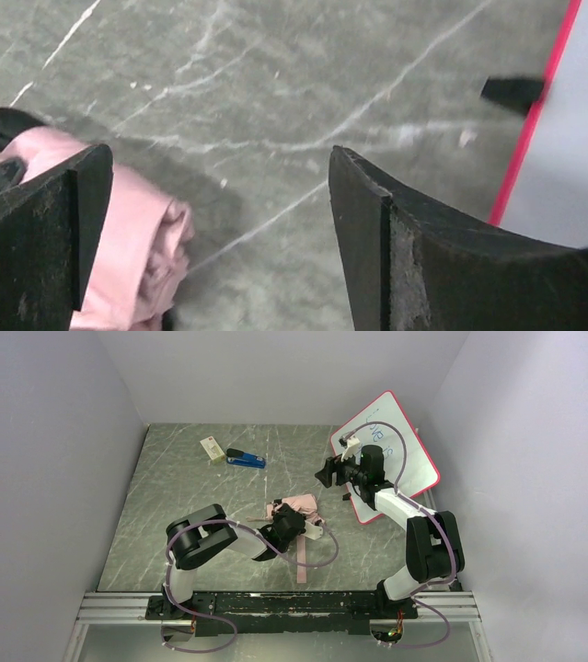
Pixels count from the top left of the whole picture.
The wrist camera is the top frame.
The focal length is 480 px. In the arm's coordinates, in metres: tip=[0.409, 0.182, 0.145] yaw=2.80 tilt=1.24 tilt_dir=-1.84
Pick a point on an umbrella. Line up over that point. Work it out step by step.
Umbrella: pixel (115, 277)
Going straight down, the gripper lands at: (277, 213)
Error right in the image ≈ -0.072 m
Error up in the image ≈ -0.035 m
Image right, in the arm's axes = (cos(yaw), sin(yaw)) = (cos(2.80), sin(2.80)) = (-0.942, 0.335)
Image up, in the arm's axes = (-sin(yaw), cos(yaw)) = (-0.335, -0.942)
Move = error right * image right + error up * image up = -0.072 * (-0.942, 0.335) + (-0.035) * (-0.335, -0.942) = (0.080, 0.009) m
New position = tip + move = (0.409, 0.182) + (0.080, 0.009) = (0.489, 0.191) m
Distance to move = sqrt(0.080^2 + 0.009^2) = 0.081 m
Lined up to begin with (within 0.02 m)? 0.081 >= 0.02, so no
